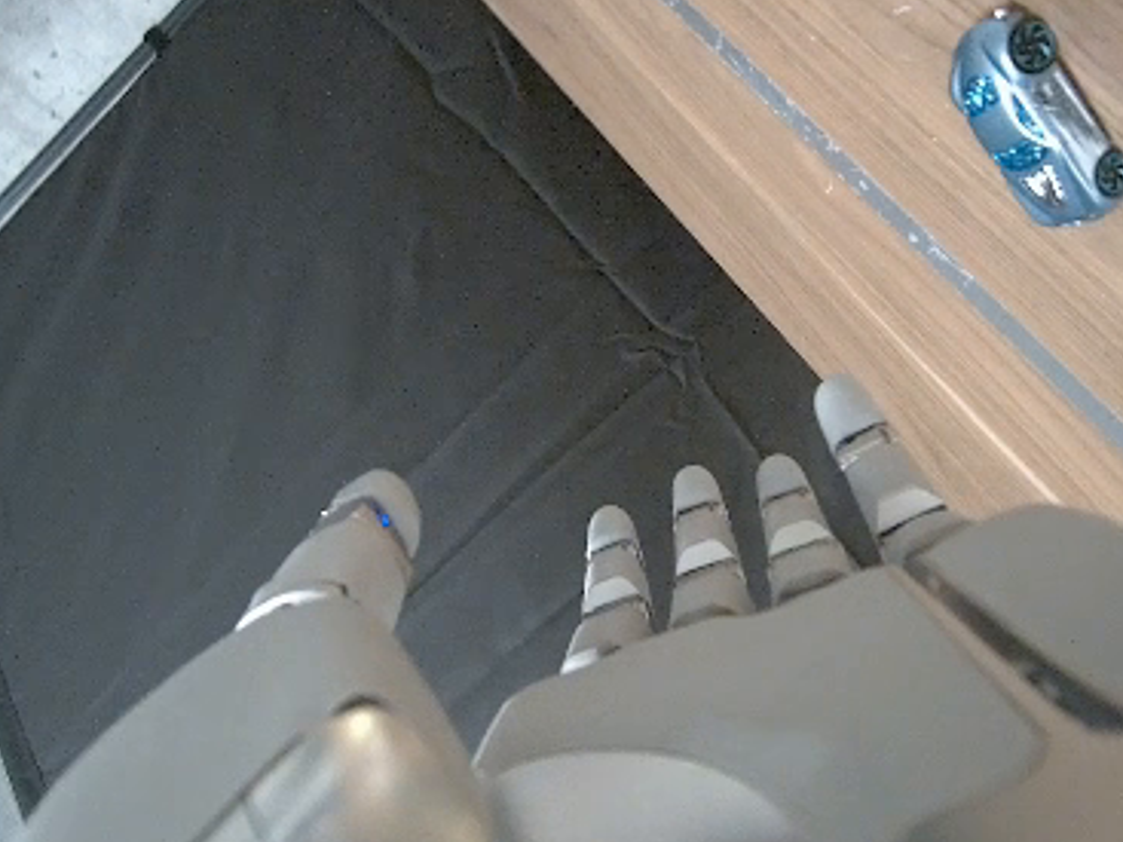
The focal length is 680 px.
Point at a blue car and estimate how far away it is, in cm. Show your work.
Position in the image: (1041, 117)
Edges: (977, 21), (1093, 219)
Span in pixels = √((1093 - 977)² + (219 - 21)²) = 229 px
Physical span ≈ 7.1 cm
Depth = focal length · physical span / span in pixels = 680 · 7.1 / 229 = 21.1 cm
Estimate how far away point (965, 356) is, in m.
0.376
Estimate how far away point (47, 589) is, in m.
0.754
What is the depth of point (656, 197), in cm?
70.3
